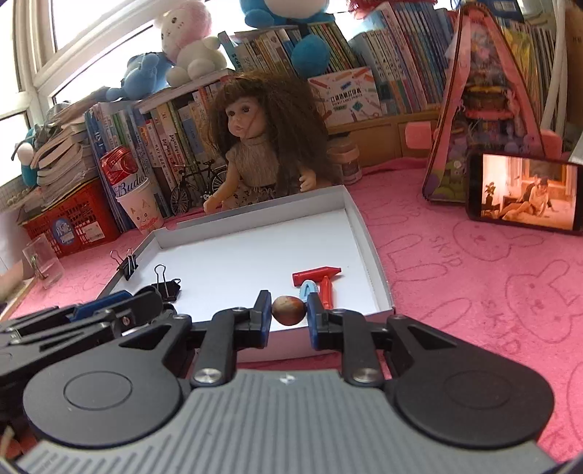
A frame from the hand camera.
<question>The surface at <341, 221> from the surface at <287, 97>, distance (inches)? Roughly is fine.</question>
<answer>8</answer>
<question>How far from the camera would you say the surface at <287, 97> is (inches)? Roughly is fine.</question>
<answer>14</answer>
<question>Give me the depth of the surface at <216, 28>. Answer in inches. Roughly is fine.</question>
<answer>19</answer>
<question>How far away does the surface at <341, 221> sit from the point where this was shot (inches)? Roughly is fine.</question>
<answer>13</answer>
